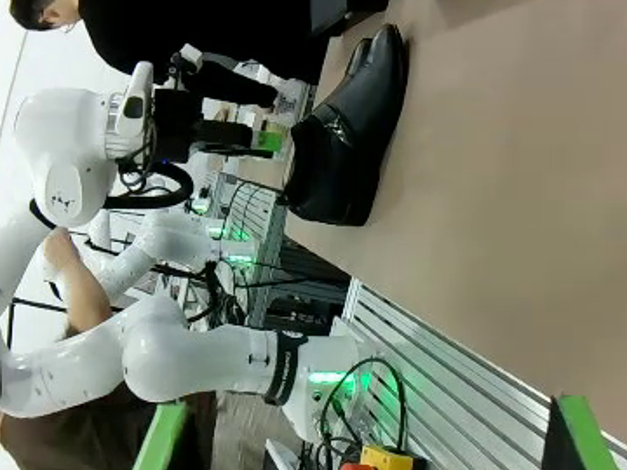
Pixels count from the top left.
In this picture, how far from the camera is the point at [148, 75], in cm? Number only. 74.7
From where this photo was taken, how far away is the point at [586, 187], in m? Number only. 0.405
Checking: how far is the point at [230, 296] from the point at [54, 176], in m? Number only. 1.515
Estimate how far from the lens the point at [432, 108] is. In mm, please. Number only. 681
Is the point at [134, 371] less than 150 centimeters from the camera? yes
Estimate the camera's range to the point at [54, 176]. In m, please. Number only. 0.724
